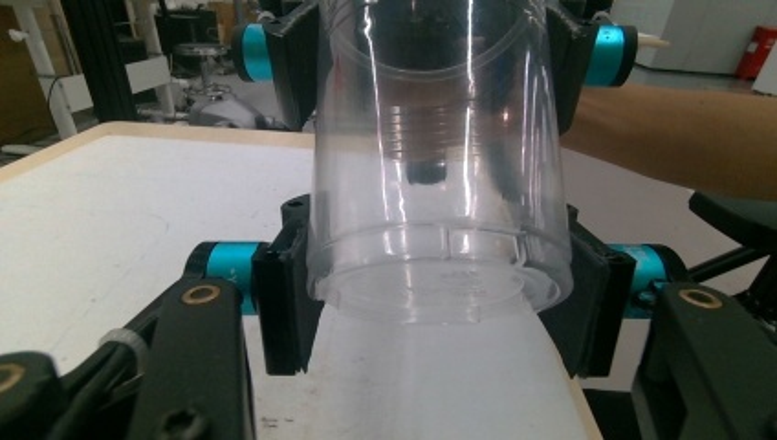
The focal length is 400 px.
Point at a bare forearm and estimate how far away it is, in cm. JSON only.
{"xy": [669, 138], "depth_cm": 27.1}
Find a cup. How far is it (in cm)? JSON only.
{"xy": [440, 184], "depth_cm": 7.5}
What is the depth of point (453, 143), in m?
0.08
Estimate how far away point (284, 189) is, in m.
0.42
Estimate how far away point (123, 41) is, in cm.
236.3
